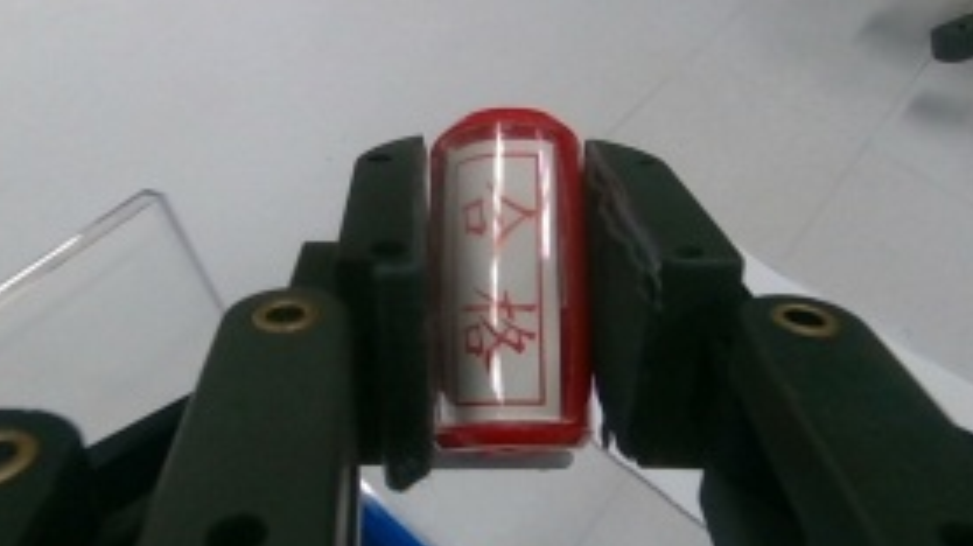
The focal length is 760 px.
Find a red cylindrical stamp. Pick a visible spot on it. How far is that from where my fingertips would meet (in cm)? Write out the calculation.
Where the fingertips would meet: at (485, 243), depth: about 10.8 cm
Red cylindrical stamp: at (505, 159), depth: about 10.6 cm
Forward = object depth - fingertip depth = 10.6 - 10.8 = -0.2 cm
Right of the fingertips: about 0.3 cm
Down from the fingertips: about -1.2 cm
Distance = sqrt(forward^2 + right^2 + down^2) = sqrt((-0.2)^2 + 0.3^2 + (-1.2)^2) = 1.3 cm
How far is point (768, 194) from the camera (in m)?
0.329
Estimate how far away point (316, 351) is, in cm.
7.4
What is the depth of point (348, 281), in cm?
8.5
